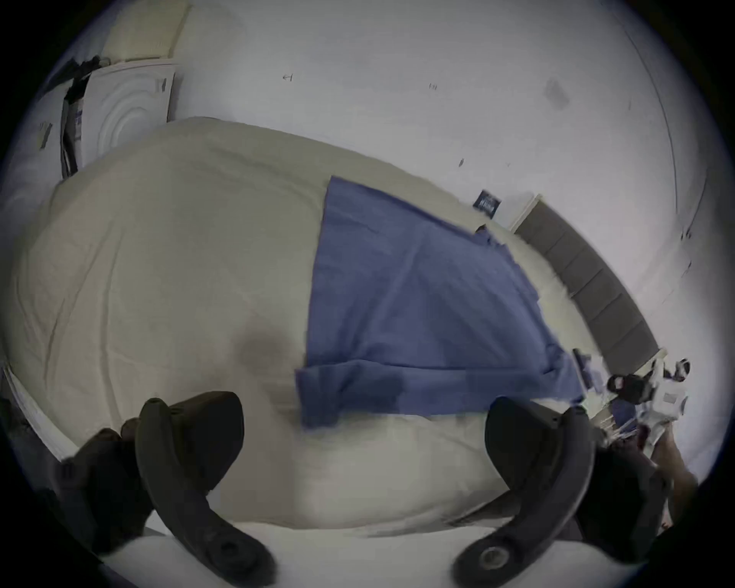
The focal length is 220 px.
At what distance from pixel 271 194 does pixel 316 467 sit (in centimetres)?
37.6

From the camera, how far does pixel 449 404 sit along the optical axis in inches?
7.95

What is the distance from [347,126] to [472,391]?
1.108 m

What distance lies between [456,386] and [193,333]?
0.268 metres

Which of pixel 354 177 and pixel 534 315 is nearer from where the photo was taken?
pixel 534 315

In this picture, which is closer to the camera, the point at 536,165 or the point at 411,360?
the point at 411,360

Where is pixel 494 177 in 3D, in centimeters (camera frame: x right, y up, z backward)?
(75.4, 70.2, -102.5)

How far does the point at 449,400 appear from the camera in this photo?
204 mm

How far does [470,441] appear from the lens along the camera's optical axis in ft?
0.603

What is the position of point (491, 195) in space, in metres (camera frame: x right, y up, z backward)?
(0.763, 0.618, -1.112)

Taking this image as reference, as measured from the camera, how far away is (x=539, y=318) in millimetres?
424

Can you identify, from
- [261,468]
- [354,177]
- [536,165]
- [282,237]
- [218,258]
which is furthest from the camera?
[536,165]

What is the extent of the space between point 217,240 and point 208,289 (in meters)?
0.074

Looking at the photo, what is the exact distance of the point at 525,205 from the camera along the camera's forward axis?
1137mm

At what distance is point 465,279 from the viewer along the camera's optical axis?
380mm

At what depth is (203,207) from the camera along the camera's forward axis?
0.781 ft

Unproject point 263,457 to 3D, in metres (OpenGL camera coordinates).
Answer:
(-0.073, -0.115, -0.113)

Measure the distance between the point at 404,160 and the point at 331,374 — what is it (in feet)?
3.636

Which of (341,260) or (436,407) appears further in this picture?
(341,260)

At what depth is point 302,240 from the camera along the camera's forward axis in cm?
27.4

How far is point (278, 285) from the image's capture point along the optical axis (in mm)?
215

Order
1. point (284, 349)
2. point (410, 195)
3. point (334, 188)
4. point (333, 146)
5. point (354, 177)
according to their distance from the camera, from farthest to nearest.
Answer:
point (333, 146), point (410, 195), point (354, 177), point (334, 188), point (284, 349)

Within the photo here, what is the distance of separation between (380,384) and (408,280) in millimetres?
163
